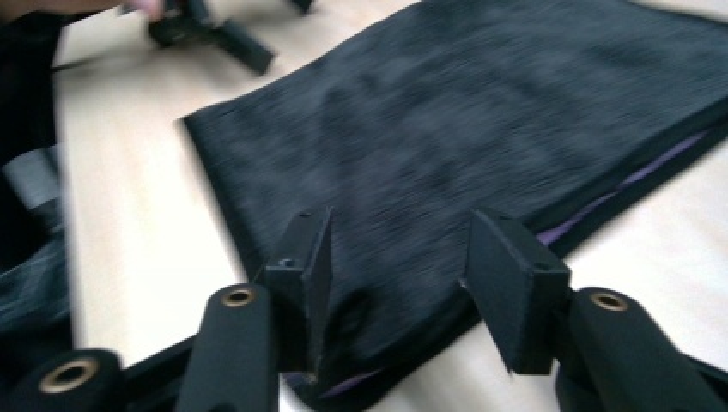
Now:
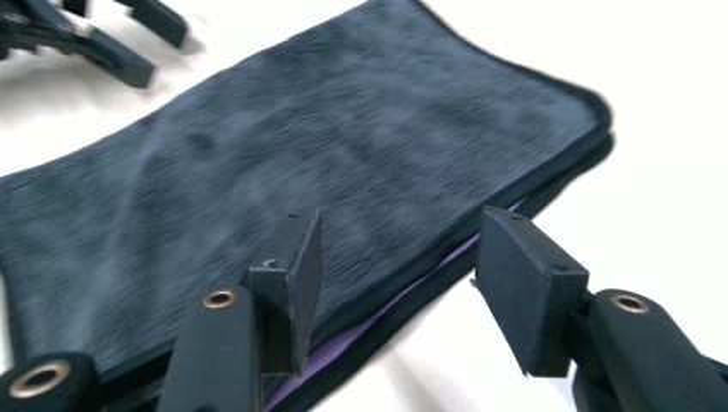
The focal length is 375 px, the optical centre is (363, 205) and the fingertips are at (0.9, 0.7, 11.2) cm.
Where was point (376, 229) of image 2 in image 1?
[556, 152]
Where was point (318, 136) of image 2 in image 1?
[479, 77]
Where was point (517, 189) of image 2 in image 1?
[696, 121]
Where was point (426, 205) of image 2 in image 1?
[603, 132]
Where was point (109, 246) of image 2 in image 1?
[308, 160]
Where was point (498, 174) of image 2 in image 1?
[675, 107]
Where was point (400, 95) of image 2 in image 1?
[555, 41]
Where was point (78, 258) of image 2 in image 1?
[279, 171]
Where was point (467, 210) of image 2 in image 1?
[647, 137]
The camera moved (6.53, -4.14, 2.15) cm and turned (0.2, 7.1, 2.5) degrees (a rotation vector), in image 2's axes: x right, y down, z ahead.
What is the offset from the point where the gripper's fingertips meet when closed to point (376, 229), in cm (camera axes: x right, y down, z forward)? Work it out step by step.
Match in image 1: (556, 152)
Lens distortion: small
Without the rotation = (556, 152) rotated by (-0.2, -7.1, -2.5) degrees = (498, 149)
Shift in x = 498 - 376 = 122 px
Pixels from centre = 498 - 363 = 135 px
Depth = (focal length * move right - pixels from centre * move ahead) / shift = (375 * 6.53 - 135 * 2.15) / 122 = (2448.75 - 290.25) / 122 = 2158.5 / 122 = 17.7 cm
Right of the camera = (x - centre x) * depth / focal length = (376 - 363) * 17.7 / 375 = 0.6 cm
Down from the camera = (y - centre y) * depth / focal length = (229 - 205) * 17.7 / 375 = 1.1 cm
From the fingertips = (right, down, depth) - fingertips = (0.6, 1.1, 17.7) - (0.9, 0.7, 11.2) = (-0.3, 0.4, 6.5) cm
Would closing now pinch that exact spot? no
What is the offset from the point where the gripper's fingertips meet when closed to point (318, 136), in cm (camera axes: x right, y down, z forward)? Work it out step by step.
Match in image 1: (479, 77)
Lens distortion: small
Without the rotation = (479, 77) rotated by (-0.2, -7.1, -2.5) degrees = (424, 78)
Shift in x = 424 - 318 = 106 px
Pixels from centre = 424 - 363 = 61 px
Depth = (focal length * move right - pixels from centre * move ahead) / shift = (375 * 6.53 - 61 * 2.15) / 106 = (2448.75 - 131.15) / 106 = 2317.6 / 106 = 21.9 cm
Right of the camera = (x - centre x) * depth / focal length = (318 - 363) * 21.9 / 375 = -2.6 cm
Down from the camera = (y - centre y) * depth / focal length = (136 - 205) * 21.9 / 375 = -4.0 cm
From the fingertips = (right, down, depth) - fingertips = (-2.6, -4.0, 21.9) - (0.9, 0.7, 11.2) = (-3.5, -4.7, 10.7) cm
Would closing now pinch that exact spot? no
